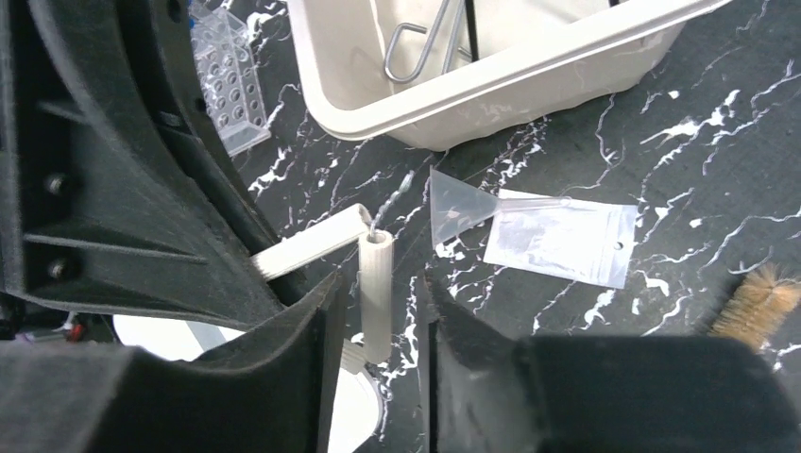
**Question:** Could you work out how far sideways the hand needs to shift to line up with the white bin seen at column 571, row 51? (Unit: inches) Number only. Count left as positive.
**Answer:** -3.2

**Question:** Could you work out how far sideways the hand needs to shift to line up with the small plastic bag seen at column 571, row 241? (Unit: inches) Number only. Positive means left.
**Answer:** -5.2

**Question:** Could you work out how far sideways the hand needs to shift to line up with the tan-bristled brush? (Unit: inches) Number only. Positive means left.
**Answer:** -8.8

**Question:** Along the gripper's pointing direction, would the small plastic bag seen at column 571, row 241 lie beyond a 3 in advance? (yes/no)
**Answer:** Yes

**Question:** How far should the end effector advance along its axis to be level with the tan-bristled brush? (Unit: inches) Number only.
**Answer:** 1.5

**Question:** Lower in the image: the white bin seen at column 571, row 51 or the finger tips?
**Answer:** The finger tips

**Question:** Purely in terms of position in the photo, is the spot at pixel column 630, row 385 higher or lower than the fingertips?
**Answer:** Lower

